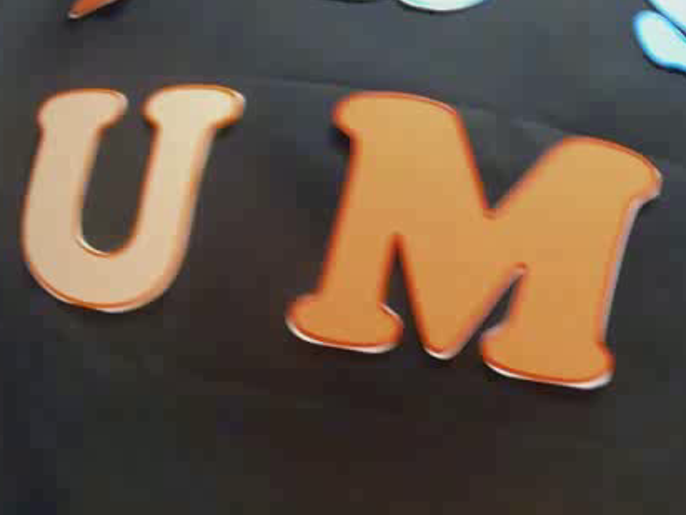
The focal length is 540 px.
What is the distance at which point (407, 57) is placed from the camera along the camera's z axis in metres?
0.561

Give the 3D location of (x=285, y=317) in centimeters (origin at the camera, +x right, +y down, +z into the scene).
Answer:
(-6.5, 7.3, 59.6)

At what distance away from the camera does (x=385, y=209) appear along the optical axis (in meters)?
0.566

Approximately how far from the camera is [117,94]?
0.631m

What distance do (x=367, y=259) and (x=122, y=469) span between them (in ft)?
1.509

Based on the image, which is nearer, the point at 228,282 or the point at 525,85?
the point at 525,85

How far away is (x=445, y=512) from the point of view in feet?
1.872

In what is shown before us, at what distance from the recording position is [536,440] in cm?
53.9

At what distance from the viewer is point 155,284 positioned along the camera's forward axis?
0.622 metres

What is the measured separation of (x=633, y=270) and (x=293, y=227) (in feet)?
1.229

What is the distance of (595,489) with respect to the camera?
0.524m

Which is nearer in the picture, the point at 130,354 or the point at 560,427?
the point at 560,427

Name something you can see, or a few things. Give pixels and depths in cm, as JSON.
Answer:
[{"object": "black cloth wall", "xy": [510, 490], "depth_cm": 54.8}]

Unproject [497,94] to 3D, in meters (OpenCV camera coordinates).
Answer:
(0.152, -0.207, 0.542)

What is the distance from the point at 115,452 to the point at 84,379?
117mm

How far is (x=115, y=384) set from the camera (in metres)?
0.637

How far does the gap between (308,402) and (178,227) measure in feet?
0.910
